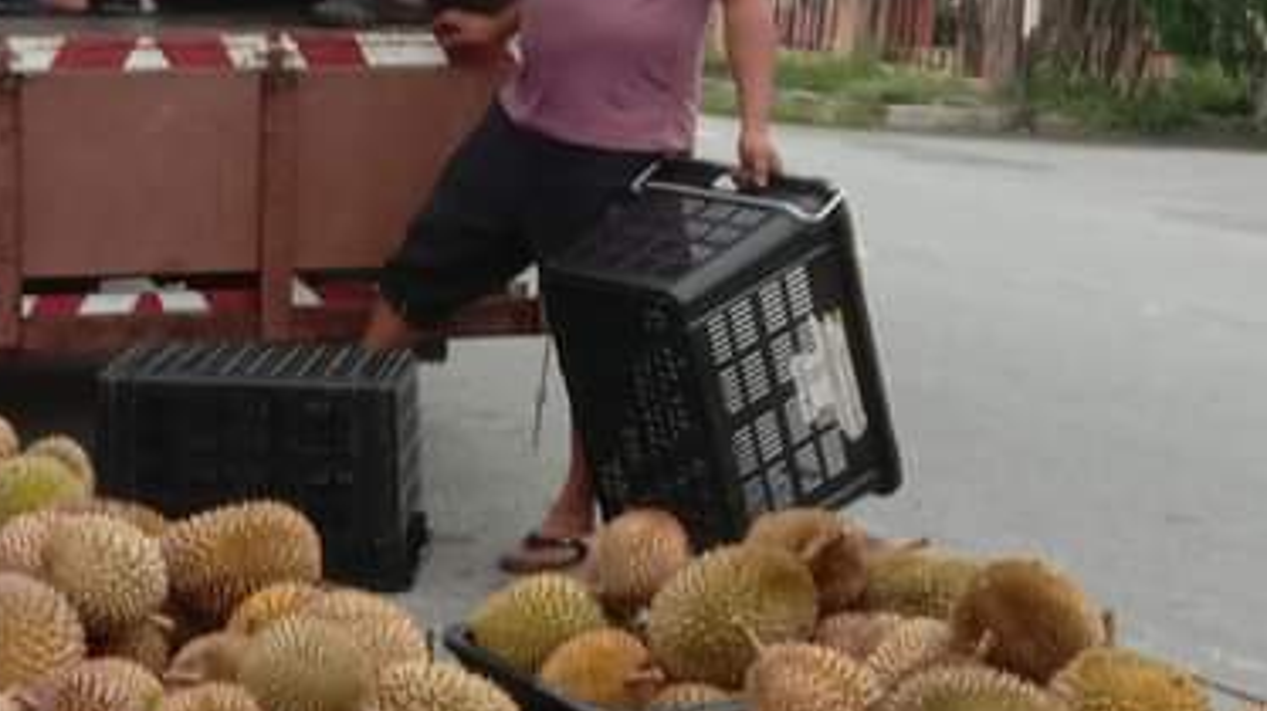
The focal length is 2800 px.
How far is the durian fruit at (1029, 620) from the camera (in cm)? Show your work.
Opposite edges: (948, 620), (1109, 620)
Physical size ≈ 23.4 cm
Size in the image = 1109 - 948 = 161 px
Distance from the camera = focal length · physical size / size in the image = 2800 · 23.4 / 161 = 407.0 cm
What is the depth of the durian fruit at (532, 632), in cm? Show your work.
Opposite edges: (475, 659), (581, 576)
Physical size ≈ 22.4 cm
Size in the image = √((581 - 475)² + (659 - 576)²) = 135 px
Distance from the camera = focal length · physical size / size in the image = 2800 · 22.4 / 135 = 464.6 cm
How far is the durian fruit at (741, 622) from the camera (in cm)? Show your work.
Opposite edges: (643, 619), (819, 619)
Physical size ≈ 28.0 cm
Size in the image = 819 - 643 = 176 px
Distance from the camera = focal length · physical size / size in the image = 2800 · 28.0 / 176 = 445.5 cm
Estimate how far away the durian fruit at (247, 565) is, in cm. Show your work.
Opposite edges: (162, 562), (323, 562)
Physical size ≈ 25.1 cm
Size in the image = 323 - 162 = 161 px
Distance from the camera = focal length · physical size / size in the image = 2800 · 25.1 / 161 = 436.5 cm
